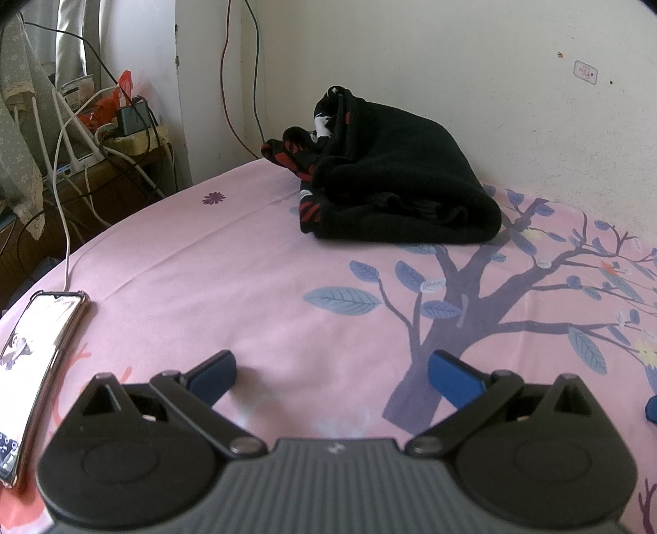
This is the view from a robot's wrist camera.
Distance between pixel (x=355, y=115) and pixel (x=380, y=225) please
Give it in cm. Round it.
14 cm
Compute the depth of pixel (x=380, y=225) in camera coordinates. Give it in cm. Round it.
22 cm
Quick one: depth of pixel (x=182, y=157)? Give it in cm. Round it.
46 cm
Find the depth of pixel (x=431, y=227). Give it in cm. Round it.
23 cm
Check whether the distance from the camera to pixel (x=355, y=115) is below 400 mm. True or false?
True
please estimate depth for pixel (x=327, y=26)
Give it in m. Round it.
0.35 m
